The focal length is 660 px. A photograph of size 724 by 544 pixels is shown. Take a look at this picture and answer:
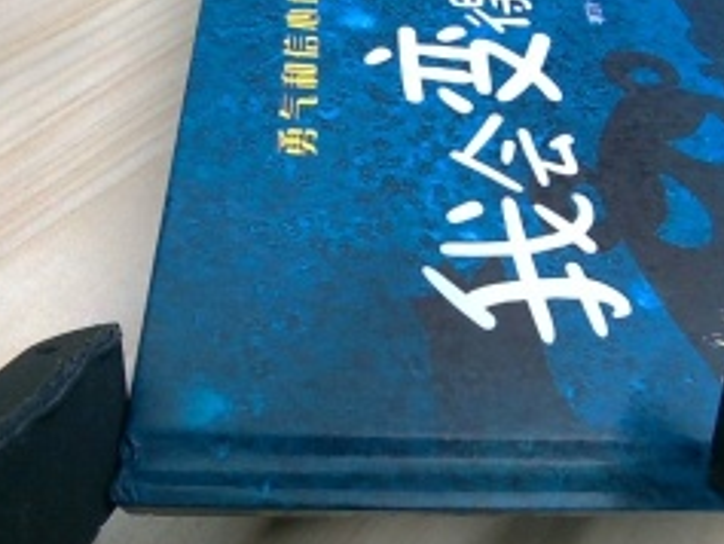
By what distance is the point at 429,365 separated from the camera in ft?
0.30

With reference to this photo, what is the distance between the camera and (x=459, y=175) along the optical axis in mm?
113

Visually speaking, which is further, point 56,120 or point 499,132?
point 56,120

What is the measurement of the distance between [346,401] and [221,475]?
0.02m

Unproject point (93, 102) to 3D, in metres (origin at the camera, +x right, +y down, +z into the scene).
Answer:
(-0.073, -0.046, 0.181)

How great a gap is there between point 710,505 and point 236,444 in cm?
6.4

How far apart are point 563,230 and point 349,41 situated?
63 millimetres

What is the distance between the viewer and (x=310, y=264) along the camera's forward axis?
0.10m

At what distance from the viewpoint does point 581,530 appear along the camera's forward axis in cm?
13.2

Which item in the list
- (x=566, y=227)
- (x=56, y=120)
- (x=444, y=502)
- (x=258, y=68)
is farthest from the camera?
(x=56, y=120)

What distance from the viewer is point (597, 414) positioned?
0.09m

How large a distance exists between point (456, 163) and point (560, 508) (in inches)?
2.32

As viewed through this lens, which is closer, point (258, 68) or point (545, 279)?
point (545, 279)

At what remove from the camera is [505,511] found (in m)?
0.08

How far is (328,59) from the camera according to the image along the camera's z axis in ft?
0.44

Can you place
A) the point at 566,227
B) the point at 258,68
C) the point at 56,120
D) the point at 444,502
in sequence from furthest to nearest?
the point at 56,120
the point at 258,68
the point at 566,227
the point at 444,502

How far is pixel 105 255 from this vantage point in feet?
0.51

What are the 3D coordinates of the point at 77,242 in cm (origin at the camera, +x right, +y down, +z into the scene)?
(-6.7, -0.7, 15.6)

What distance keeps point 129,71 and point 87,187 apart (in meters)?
0.04

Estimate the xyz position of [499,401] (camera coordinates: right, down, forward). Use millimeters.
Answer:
(18, 18, 88)

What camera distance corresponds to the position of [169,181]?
0.11 meters

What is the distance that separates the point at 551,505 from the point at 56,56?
0.18 m

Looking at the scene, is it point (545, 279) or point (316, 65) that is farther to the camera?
point (316, 65)
